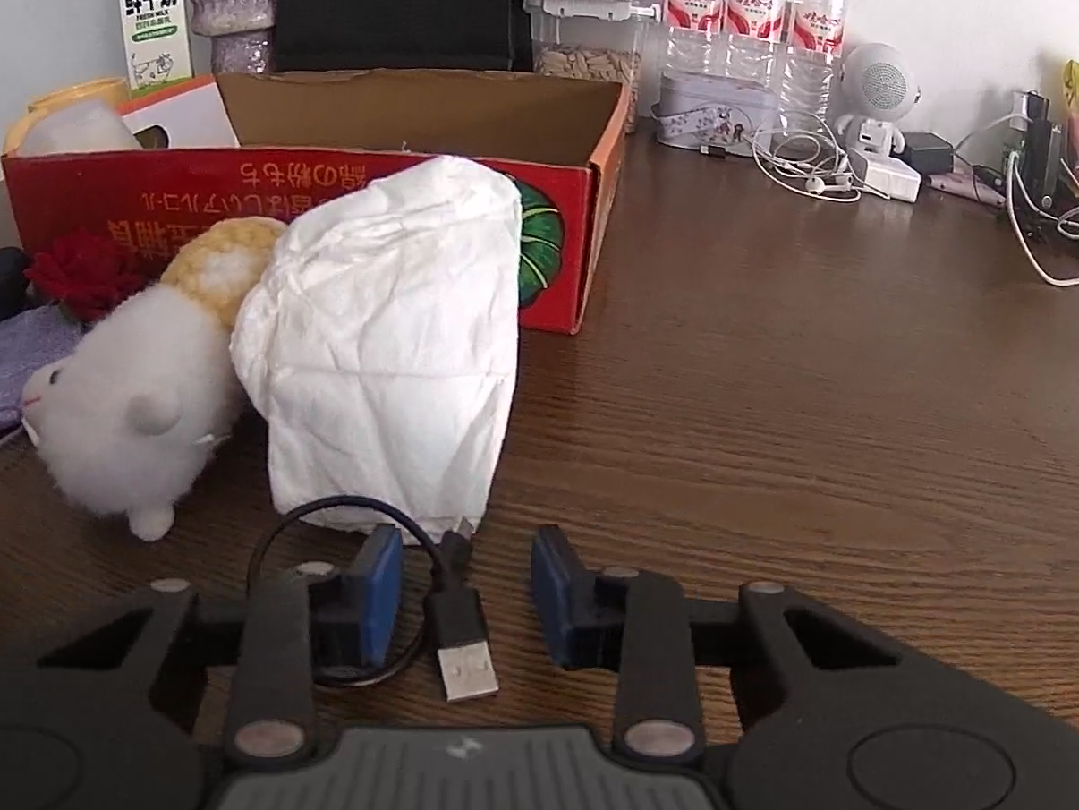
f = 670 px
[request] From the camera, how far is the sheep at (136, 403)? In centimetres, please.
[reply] 15.6 cm
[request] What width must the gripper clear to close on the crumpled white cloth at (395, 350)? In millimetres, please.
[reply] 80 mm
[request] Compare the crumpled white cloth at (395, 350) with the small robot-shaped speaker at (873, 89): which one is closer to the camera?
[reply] The crumpled white cloth
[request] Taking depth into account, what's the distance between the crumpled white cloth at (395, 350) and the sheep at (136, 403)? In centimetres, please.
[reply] 7.1 cm
